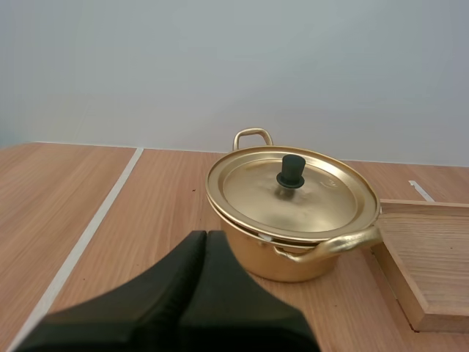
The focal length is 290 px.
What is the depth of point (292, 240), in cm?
21.7
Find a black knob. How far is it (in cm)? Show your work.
Position in the image: (290, 179)
Endpoints: (290, 188), (291, 155)
Size in pixels = √((291 − 290)² + (188 − 155)²) = 33 px
Real size ≈ 3.2 cm
Distance from the camera = focal length × real size ÷ size in pixels = 290 × 3.2 ÷ 33 = 28.1 cm
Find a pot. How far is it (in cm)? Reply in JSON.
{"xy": [294, 208], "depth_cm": 25.4}
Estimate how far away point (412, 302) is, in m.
0.244
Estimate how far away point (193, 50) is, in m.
0.409
